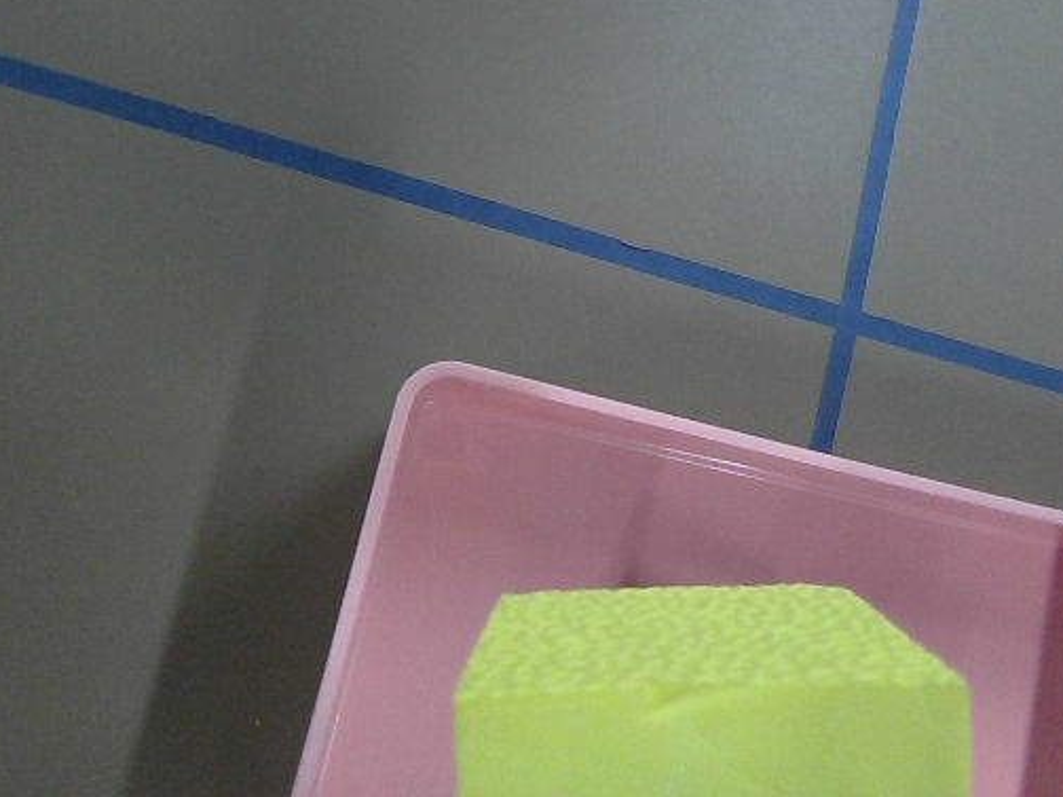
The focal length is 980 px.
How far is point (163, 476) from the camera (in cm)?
34.3
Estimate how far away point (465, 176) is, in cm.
37.8
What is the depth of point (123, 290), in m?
0.347
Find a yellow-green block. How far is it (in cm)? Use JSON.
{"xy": [673, 690], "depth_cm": 11.1}
